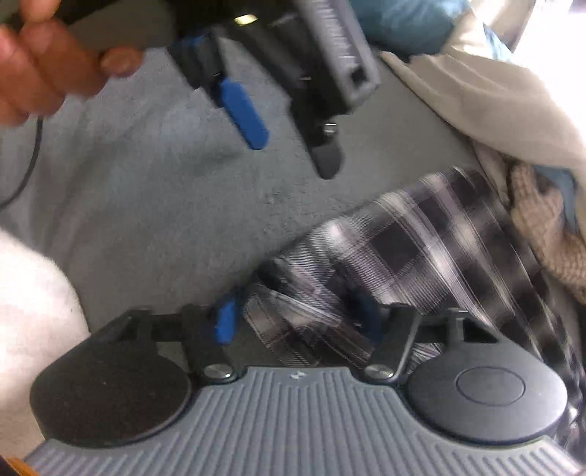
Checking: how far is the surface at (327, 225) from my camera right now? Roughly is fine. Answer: 177 millimeters.
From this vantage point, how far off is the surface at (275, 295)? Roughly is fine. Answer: 141 millimeters.
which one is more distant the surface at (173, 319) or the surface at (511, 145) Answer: The surface at (511, 145).
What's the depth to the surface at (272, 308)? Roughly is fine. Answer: 139 millimeters.
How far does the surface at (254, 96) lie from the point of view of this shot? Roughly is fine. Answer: 242 millimeters.
